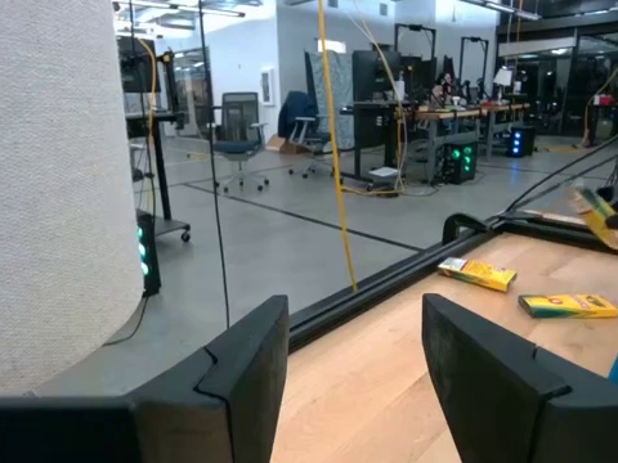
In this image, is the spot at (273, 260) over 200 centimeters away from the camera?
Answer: yes
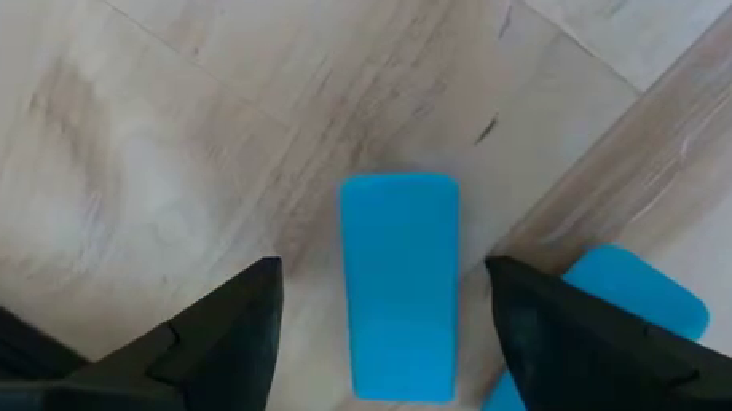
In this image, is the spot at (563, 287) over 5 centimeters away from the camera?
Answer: yes
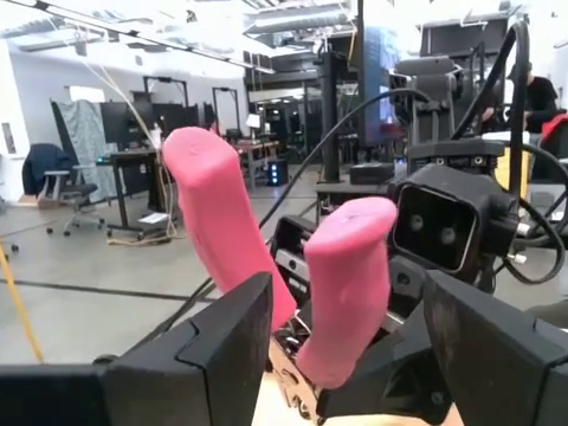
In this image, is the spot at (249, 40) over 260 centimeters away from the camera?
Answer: yes
